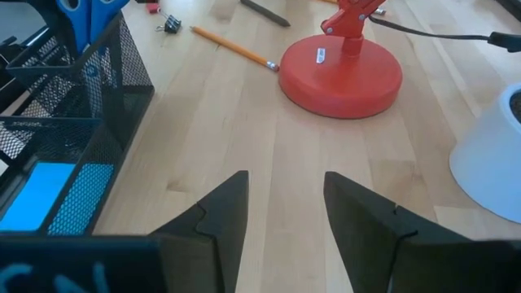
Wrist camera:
Q: hmm, the orange pencil at 221,41... left of my hand or right? Tell me briefly.
A: Pretty sure it's left.
Q: From the camera's perspective on the wrist, up or down to point at the orange pencil at 221,41? Tell me briefly.
A: Up, in the image.
Q: How much approach distance remains between the fingertips and the orange pencil at 221,41, in centimeters? Round it. Tell me briefly.
A: Around 33 cm to go.
